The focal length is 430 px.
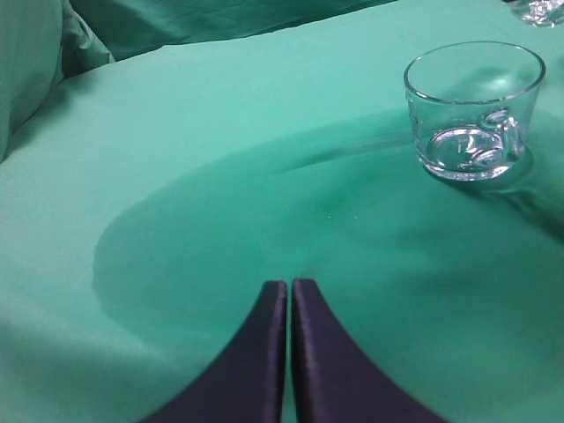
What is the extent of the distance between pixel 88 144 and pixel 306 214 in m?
0.277

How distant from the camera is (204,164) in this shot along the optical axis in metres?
0.403

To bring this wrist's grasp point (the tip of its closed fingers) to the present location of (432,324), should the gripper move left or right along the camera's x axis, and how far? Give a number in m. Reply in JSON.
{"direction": "right", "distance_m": 0.080}

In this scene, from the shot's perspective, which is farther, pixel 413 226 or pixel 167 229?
pixel 167 229

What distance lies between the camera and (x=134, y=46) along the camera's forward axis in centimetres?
67.3

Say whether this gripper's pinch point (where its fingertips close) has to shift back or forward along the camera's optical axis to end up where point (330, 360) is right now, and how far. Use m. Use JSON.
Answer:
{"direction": "back", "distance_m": 0.041}

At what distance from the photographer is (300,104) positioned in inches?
17.70

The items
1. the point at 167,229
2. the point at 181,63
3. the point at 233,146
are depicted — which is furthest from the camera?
the point at 181,63

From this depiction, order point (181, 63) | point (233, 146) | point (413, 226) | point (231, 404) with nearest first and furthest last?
point (231, 404), point (413, 226), point (233, 146), point (181, 63)

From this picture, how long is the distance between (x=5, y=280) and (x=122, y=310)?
4.50 inches

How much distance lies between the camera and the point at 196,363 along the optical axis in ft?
0.813

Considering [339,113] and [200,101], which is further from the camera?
[200,101]

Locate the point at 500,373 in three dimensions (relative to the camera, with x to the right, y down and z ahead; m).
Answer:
(0.106, 0.086, 0.213)

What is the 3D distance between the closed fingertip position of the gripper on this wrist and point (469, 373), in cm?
14.2

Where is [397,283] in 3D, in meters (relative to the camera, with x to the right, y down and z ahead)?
(0.070, 0.052, 0.264)

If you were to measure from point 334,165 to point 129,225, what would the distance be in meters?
0.176

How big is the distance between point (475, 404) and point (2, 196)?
0.442 metres

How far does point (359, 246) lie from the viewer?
0.293 metres

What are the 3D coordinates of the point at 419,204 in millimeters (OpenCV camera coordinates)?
(98, 5, 311)

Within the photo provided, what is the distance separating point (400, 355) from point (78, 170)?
354 mm

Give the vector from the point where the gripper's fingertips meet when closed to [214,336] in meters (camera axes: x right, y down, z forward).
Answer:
(-0.043, 0.048, 0.140)

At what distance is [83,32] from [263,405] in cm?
64.5

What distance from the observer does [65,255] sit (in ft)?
1.135

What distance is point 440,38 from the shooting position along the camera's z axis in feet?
1.617

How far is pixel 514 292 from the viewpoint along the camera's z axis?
243 millimetres

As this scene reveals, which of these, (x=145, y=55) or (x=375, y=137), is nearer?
(x=375, y=137)

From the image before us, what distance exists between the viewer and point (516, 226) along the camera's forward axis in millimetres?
277
